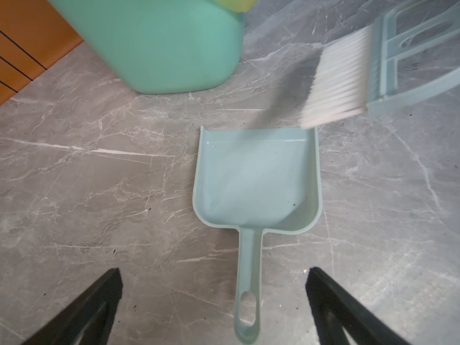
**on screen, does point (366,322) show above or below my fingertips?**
Below.

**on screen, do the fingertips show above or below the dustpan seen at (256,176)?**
Below.

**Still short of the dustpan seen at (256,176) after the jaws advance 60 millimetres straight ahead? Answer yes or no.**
Yes.

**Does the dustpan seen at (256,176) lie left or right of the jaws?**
right

